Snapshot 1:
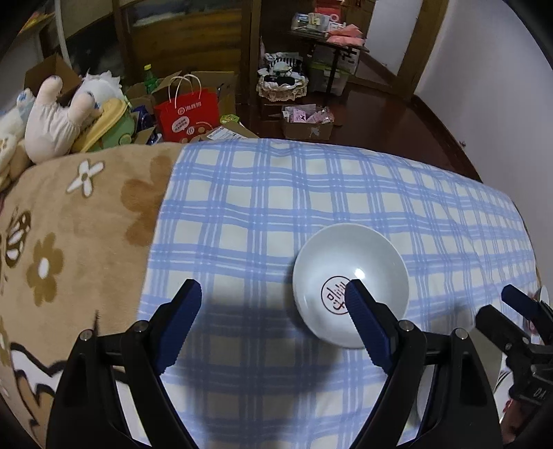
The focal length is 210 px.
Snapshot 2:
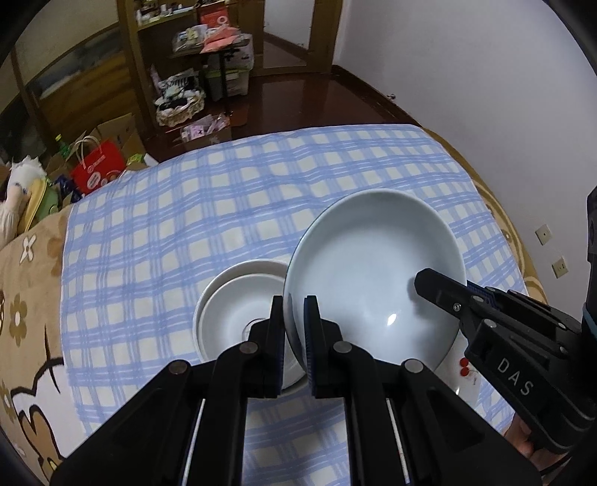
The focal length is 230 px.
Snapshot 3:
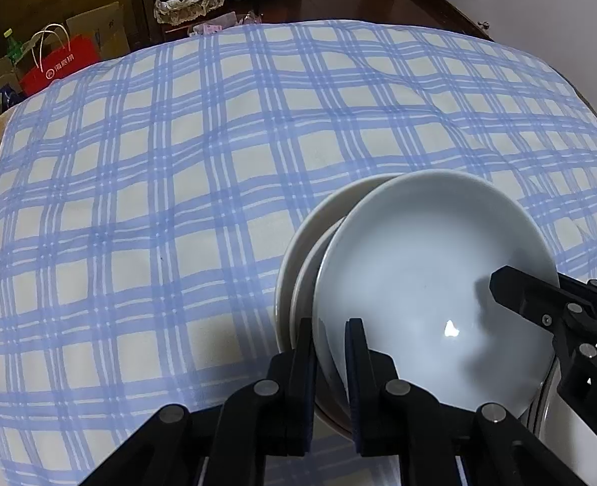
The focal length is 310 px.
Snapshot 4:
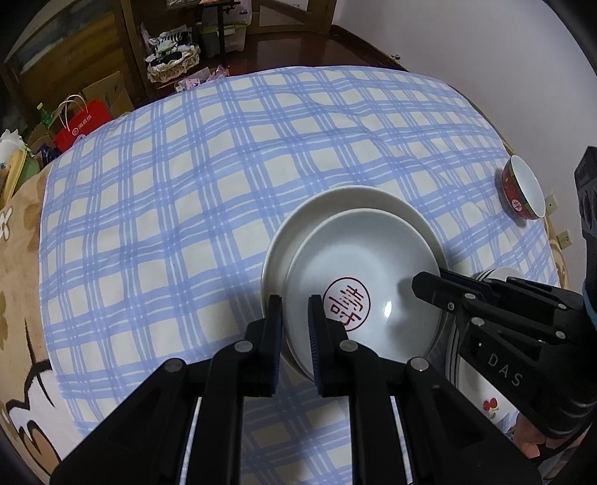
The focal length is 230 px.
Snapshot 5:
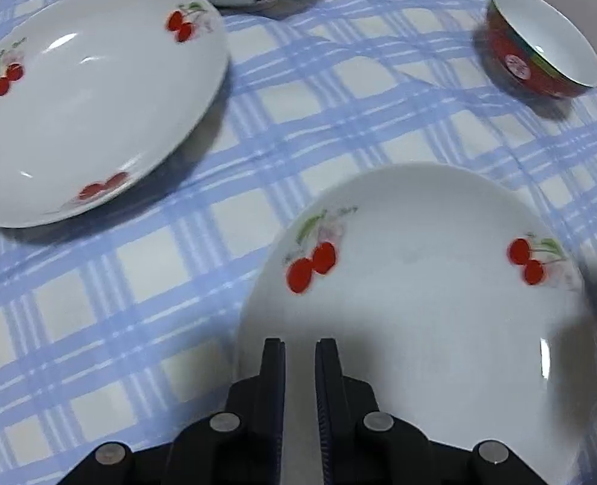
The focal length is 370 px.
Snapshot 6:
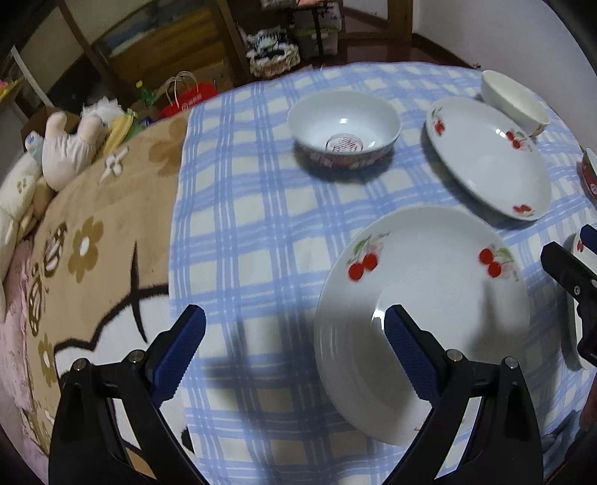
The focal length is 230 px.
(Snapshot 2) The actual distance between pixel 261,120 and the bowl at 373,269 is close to 1304 millimeters.
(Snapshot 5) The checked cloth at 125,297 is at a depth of 158 millimeters.
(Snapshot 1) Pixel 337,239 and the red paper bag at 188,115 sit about 720 millimeters from each other.
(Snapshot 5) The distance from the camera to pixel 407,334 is 162 millimeters.
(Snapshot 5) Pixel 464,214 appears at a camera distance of 168 millimeters.
